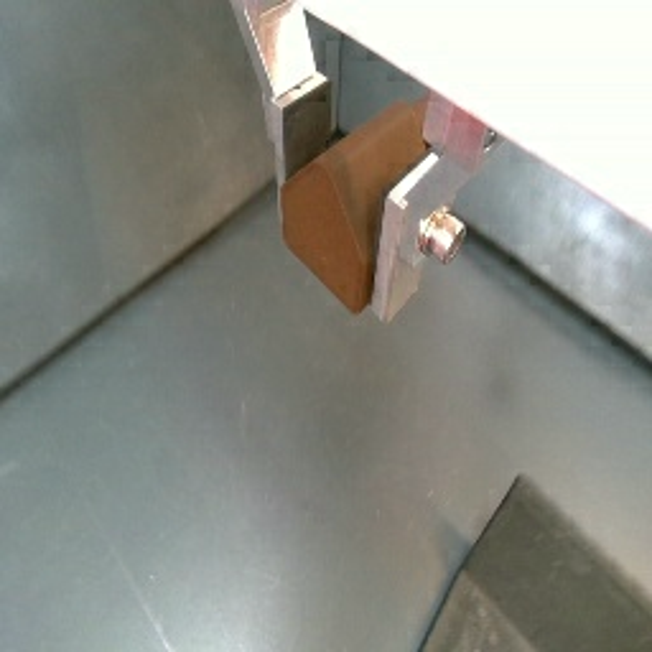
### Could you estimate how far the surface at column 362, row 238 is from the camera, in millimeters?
126 millimeters.

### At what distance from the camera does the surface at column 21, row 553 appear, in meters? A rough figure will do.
0.18 meters.

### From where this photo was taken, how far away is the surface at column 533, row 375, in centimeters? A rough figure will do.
23 centimeters.

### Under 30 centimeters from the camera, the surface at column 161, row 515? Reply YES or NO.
YES.

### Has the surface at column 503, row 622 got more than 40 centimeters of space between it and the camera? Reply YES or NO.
NO.

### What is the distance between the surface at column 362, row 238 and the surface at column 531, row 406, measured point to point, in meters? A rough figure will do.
0.15 meters.

